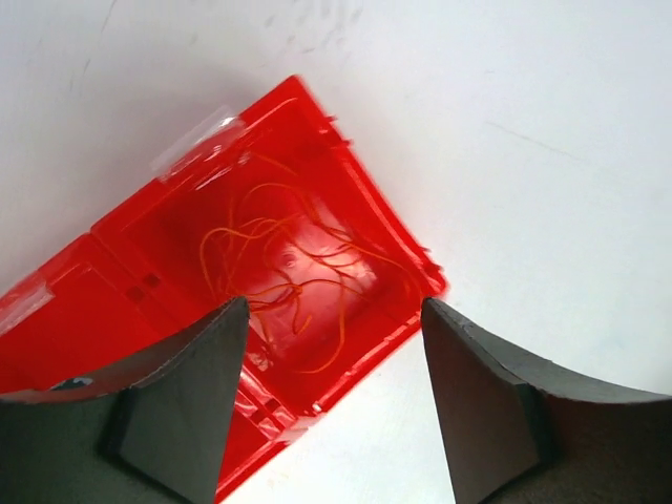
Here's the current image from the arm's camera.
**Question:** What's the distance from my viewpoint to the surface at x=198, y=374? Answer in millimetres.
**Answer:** 96

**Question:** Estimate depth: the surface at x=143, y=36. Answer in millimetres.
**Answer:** 241

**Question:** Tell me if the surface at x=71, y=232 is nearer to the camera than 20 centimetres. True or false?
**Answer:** false

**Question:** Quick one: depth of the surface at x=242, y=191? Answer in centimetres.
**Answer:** 26.6

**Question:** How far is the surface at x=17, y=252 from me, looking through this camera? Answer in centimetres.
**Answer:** 24.1

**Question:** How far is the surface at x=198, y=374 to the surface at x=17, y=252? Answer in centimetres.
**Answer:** 21.6

